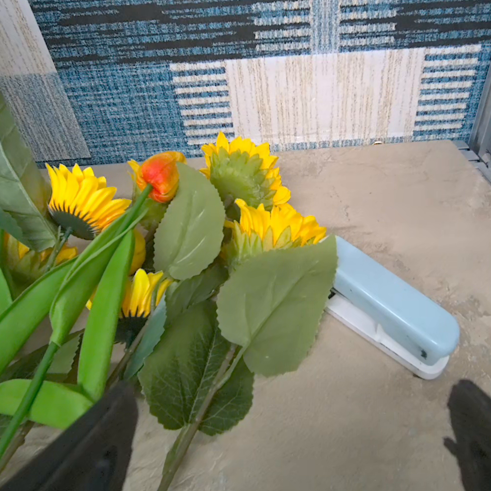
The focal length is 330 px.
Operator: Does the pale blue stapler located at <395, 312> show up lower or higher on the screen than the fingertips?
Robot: Higher
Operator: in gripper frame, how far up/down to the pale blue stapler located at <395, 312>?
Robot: 57 mm down
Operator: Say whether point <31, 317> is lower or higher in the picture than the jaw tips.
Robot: Higher
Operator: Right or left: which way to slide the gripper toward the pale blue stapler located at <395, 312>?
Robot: Right
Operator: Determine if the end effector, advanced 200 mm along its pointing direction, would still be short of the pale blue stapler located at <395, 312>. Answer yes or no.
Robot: No
